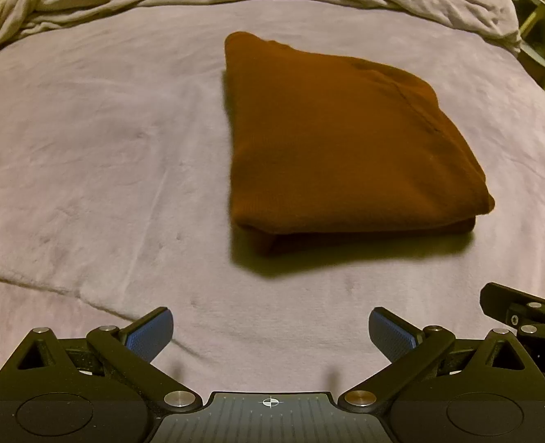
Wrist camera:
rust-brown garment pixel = (342, 145)
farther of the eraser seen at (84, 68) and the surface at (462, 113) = Not found.
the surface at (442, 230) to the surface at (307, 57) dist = 23.2 centimetres.
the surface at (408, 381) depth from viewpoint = 6.5 centimetres.
